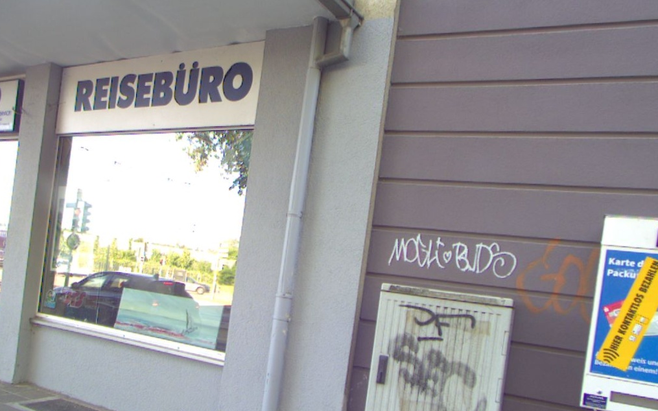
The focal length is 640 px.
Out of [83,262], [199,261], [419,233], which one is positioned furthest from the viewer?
[199,261]

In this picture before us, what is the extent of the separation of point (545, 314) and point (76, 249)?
4269mm

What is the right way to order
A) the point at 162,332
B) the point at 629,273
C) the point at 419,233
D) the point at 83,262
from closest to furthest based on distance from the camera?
1. the point at 629,273
2. the point at 419,233
3. the point at 162,332
4. the point at 83,262

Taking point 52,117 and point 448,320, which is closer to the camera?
point 448,320

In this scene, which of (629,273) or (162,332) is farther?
(162,332)

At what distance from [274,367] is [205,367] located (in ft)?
2.93

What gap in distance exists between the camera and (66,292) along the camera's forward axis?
21.6 ft

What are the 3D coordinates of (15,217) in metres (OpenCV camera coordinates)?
(-3.21, 0.09, 6.21)

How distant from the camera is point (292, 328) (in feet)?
14.8

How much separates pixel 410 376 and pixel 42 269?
4084 mm

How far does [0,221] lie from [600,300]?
19.0 feet

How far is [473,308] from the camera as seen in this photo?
152 inches

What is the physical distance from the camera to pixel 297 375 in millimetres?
4458

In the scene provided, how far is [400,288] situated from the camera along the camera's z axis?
4142 mm

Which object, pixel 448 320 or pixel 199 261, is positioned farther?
pixel 199 261

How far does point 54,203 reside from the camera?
6.27 meters

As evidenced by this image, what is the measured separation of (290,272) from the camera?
4506 millimetres

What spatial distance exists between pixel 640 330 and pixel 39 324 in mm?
5076

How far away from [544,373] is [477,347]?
492 mm

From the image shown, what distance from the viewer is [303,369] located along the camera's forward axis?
14.6 ft

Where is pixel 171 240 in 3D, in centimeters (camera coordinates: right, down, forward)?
(-251, 51, 1000)

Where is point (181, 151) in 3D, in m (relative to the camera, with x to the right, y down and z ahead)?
(-1.69, -0.60, 7.26)

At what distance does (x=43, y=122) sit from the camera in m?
6.19
